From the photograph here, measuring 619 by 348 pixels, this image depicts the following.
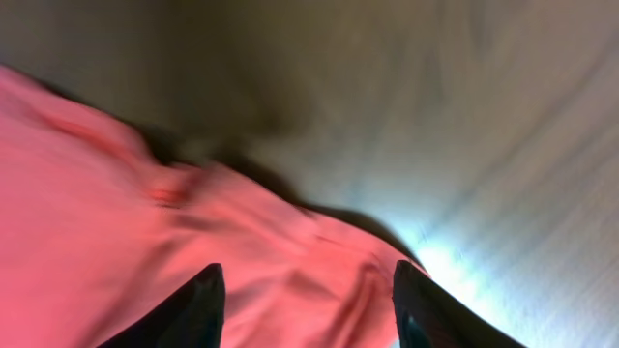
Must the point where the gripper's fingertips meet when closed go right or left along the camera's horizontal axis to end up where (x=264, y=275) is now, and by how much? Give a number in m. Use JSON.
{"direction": "left", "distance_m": 0.023}

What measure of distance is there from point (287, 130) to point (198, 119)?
0.044 metres

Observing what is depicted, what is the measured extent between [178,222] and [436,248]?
5.54 inches

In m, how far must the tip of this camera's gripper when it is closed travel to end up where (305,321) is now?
0.098

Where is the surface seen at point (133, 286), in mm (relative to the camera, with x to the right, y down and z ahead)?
(-95, 63, 171)

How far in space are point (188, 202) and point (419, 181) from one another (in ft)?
0.397

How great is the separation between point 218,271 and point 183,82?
10.1 centimetres

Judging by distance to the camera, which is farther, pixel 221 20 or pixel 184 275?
pixel 184 275

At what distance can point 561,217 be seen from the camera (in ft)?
0.568

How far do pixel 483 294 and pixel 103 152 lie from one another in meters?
0.221

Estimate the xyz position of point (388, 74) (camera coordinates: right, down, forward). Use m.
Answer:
(0.040, -0.048, 0.155)

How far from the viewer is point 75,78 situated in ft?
0.490

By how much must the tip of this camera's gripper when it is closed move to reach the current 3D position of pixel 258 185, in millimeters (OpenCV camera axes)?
(-24, -28, 67)

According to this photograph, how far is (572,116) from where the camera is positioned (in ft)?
0.533

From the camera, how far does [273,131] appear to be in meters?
0.158

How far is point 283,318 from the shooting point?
0.178m

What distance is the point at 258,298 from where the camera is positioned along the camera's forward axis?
0.573ft

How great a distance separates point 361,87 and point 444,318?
0.117 m

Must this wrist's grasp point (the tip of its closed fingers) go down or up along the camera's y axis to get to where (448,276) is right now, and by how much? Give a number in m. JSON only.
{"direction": "down", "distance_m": 0.024}

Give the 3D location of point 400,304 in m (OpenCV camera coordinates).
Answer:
(0.027, 0.037, 0.088)

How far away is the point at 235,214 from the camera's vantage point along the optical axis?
16.1cm

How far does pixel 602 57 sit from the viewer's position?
0.157m

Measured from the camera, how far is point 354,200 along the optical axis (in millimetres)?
166

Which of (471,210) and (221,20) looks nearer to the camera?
(221,20)
